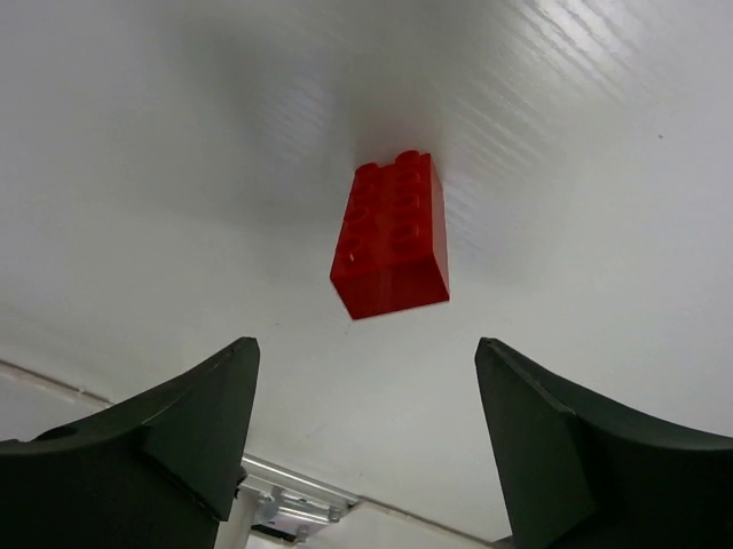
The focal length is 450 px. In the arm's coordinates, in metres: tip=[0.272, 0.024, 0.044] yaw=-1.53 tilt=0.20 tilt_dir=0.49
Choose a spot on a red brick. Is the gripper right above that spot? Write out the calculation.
Red brick: pixel (392, 233)
Going straight down, the gripper lands at: (379, 241)
Offset right in the image ≈ 0.008 m
Offset up in the image ≈ 0.038 m
Image right, in the arm's axes = (cos(yaw), sin(yaw)) = (cos(-1.53), sin(-1.53)) = (0.041, -0.999)
Image up, in the arm's axes = (-sin(yaw), cos(yaw)) = (0.999, 0.041)
Move = offset right × image right + offset up × image up = 0.008 × (0.041, -0.999) + 0.038 × (0.999, 0.041) = (0.038, -0.006) m
Goal = tip + move = (0.272, 0.024) + (0.038, -0.006) = (0.310, 0.018) m
Distance to move = √(0.038² + (-0.006)²) = 0.038 m
Lined up (within 0.02 m)? 0.038 ≥ 0.02, so no
